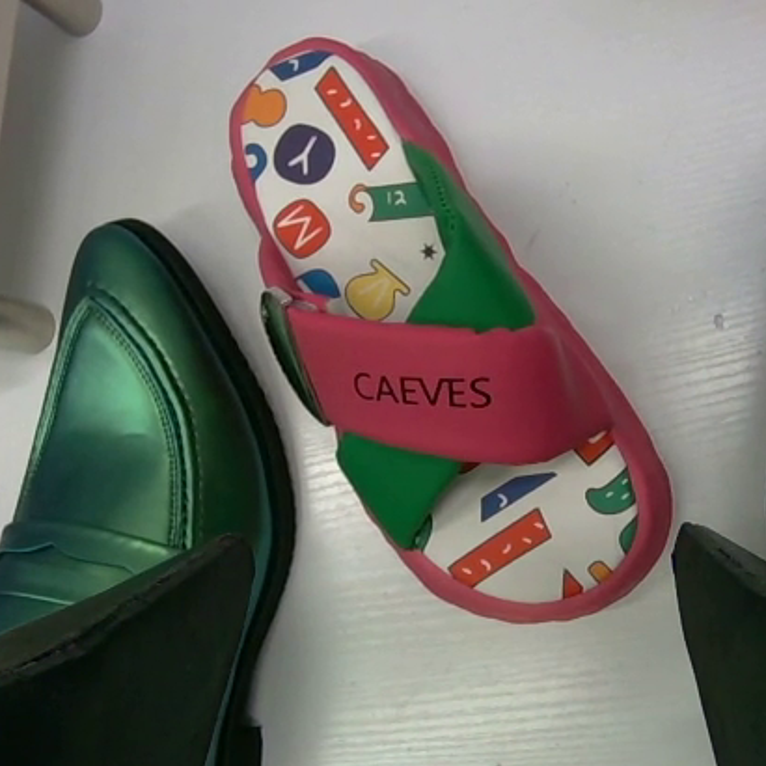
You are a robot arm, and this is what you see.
<question>Which answer, left or right, is the true side of the gripper where the loafer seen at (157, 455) sits in the camera view?</question>
<answer>Left</answer>
<question>To decrease the gap between the flip-flop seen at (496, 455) and the loafer by moving only the flip-flop, do I sweep it right or left in the image?</question>
<answer>Left</answer>
